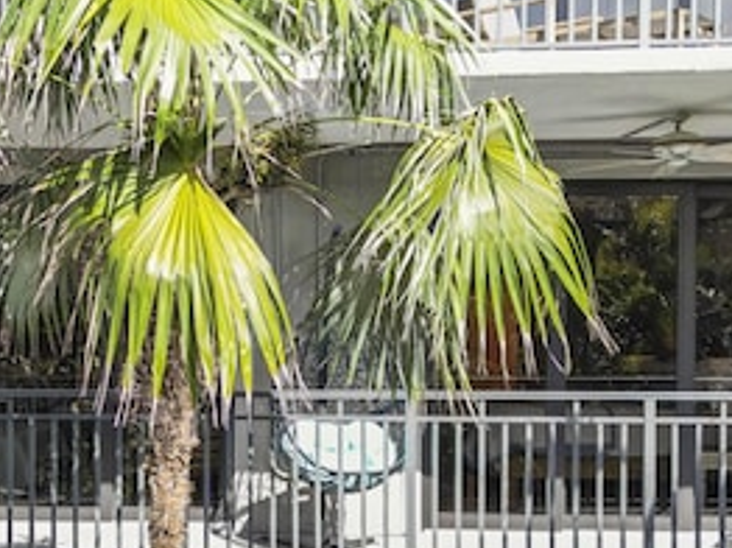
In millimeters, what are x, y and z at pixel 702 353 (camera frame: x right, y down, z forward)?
(2222, 550, 8243)

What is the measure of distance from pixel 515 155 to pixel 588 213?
3.90 metres

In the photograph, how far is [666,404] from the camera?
8.13 meters

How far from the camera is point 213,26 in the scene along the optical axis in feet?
12.6

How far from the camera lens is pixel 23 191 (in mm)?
4660

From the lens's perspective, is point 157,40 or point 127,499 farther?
point 127,499

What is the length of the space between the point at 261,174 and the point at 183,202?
77 centimetres

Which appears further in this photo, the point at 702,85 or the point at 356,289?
the point at 702,85

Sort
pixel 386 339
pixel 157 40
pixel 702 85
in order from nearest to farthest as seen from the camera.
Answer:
pixel 157 40 → pixel 386 339 → pixel 702 85

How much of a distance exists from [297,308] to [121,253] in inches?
151

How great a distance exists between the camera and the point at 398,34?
4438mm

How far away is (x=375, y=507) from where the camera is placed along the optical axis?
25.0 ft

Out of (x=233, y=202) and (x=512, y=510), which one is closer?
(x=233, y=202)

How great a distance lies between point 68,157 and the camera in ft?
15.7

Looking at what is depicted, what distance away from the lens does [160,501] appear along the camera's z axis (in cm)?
443

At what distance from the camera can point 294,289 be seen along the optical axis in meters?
7.68

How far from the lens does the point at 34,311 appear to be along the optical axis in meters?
4.58

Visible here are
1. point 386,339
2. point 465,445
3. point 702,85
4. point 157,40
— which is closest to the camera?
point 157,40

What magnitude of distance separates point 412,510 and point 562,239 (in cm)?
231

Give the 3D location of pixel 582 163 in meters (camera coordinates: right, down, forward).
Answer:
(1.40, -0.71, 8.10)

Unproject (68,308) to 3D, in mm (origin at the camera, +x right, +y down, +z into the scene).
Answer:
(-1291, 149, 4985)

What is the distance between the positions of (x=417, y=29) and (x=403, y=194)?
0.66 metres

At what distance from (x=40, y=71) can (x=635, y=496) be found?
561 cm
